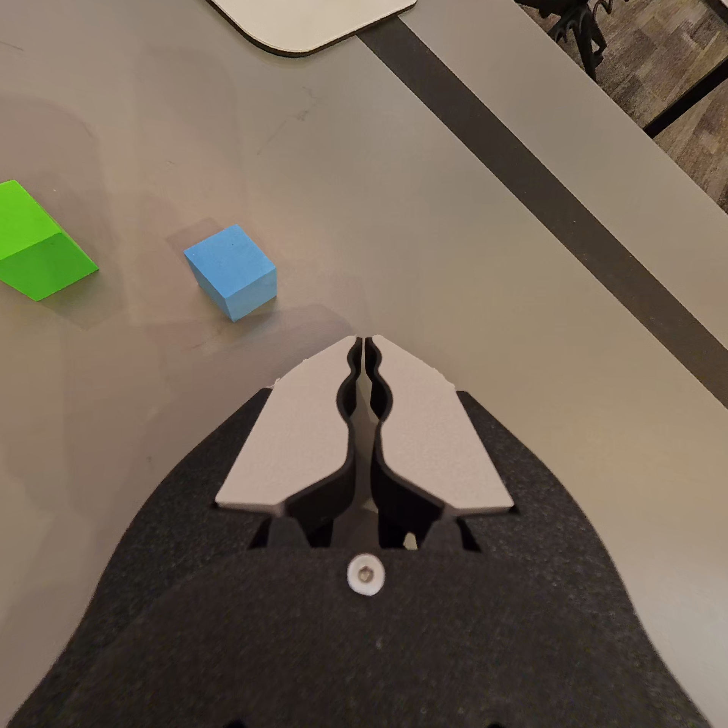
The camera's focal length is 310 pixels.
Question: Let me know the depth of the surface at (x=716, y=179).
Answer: 179.8 cm

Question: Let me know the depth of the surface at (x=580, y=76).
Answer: 27.7 cm

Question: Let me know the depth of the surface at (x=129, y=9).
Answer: 16.8 cm

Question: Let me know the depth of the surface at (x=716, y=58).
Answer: 224.3 cm

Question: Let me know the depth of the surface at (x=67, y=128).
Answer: 14.3 cm

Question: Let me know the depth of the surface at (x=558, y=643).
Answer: 4.3 cm

